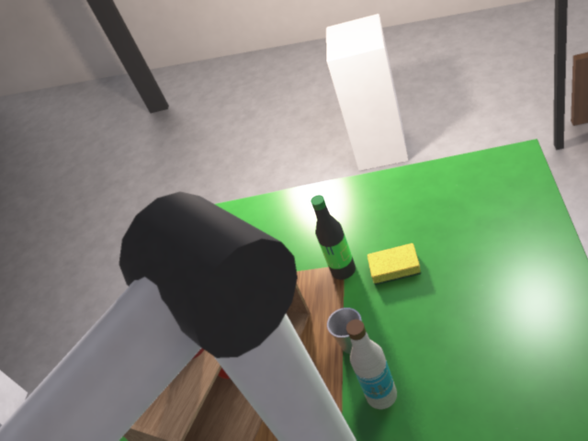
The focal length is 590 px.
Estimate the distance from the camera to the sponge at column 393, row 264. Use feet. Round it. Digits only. 4
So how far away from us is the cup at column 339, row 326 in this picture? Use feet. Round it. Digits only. 4
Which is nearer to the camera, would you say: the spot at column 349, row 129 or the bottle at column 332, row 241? bottle at column 332, row 241
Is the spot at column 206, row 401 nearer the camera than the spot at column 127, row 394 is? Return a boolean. False
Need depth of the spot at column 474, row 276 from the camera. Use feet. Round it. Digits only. 4
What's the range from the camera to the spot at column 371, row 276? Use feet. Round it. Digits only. 4
